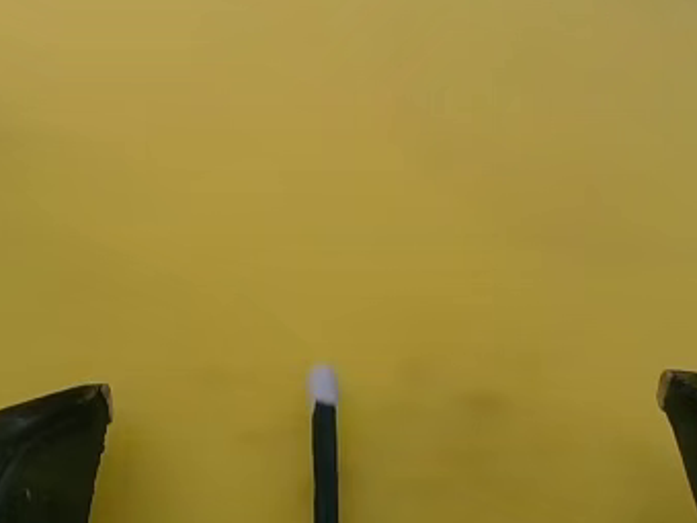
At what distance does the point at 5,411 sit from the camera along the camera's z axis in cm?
8.2

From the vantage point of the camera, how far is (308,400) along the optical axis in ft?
0.384

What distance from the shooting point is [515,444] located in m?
0.117

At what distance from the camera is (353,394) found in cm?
12.0

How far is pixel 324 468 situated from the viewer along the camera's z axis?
10.8 cm

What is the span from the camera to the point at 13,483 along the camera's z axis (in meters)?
0.069

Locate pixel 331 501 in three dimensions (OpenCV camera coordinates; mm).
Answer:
(-2, 32, 105)

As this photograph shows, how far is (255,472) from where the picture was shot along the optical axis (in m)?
0.107

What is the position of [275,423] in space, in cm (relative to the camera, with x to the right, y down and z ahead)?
(-1.1, 2.3, 11.3)

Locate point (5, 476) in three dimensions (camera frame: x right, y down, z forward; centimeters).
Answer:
(-3.1, 1.9, 6.9)

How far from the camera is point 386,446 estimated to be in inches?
4.50

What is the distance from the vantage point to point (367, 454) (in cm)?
11.3
